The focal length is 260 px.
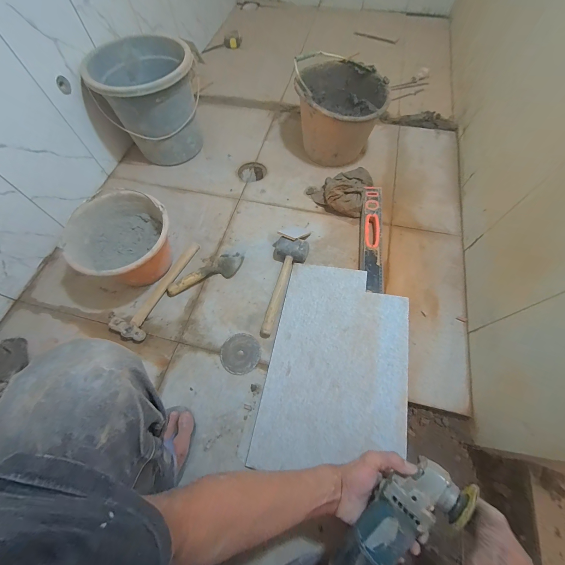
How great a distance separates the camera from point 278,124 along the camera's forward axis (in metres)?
1.064

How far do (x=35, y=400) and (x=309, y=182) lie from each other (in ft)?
2.925

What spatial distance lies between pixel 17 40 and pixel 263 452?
111.3cm

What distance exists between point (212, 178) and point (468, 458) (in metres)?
1.080

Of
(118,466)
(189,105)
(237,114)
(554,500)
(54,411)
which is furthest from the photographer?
(237,114)

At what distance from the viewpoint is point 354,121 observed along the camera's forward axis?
771mm

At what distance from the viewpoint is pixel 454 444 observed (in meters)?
0.589

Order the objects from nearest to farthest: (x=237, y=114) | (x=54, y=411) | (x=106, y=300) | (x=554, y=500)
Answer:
1. (x=54, y=411)
2. (x=554, y=500)
3. (x=106, y=300)
4. (x=237, y=114)

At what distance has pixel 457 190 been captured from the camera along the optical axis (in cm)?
88.2

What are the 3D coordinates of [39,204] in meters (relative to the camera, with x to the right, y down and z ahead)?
(-0.697, -0.222, 0.750)

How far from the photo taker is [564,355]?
1.345 feet

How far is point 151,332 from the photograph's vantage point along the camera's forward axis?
0.689m

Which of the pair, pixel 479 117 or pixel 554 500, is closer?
pixel 554 500

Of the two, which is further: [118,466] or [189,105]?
[189,105]

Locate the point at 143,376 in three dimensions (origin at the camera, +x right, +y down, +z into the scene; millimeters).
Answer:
(-155, 105, 293)

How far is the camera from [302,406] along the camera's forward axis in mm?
579

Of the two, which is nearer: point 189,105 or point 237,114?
point 189,105

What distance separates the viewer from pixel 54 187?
0.787m

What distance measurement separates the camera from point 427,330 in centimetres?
66.9

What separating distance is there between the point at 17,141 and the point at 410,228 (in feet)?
3.686

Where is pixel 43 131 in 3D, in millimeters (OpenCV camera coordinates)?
(-672, -425, 737)

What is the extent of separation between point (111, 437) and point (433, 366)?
65.2 centimetres

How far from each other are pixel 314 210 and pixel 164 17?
1010 millimetres
